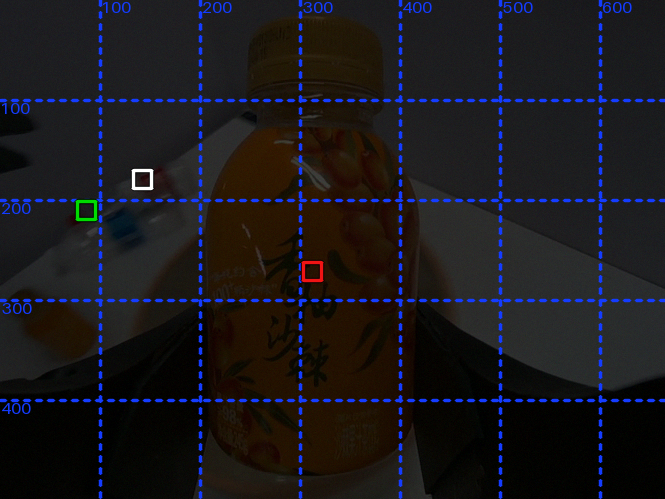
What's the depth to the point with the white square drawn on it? About 0.723 m
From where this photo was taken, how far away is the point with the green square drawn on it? About 0.749 m
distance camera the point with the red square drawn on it About 0.097 m
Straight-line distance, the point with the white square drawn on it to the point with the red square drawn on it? About 0.723 m
